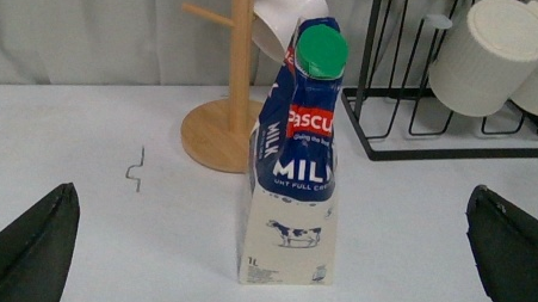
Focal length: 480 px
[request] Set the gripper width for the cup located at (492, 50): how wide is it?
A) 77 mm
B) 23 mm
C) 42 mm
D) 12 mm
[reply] A)
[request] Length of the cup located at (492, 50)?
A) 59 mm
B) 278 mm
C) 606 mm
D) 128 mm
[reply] D)
